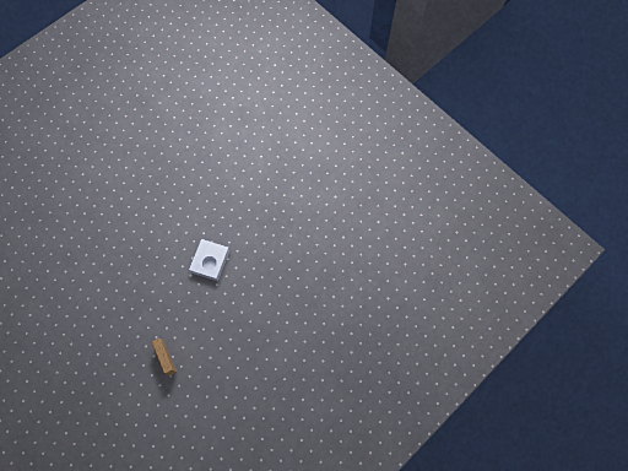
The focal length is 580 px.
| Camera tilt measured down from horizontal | 71° |
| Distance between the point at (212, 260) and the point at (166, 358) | 19 centimetres |
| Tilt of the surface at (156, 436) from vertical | 90° |
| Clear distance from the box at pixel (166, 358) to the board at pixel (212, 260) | 13 centimetres |
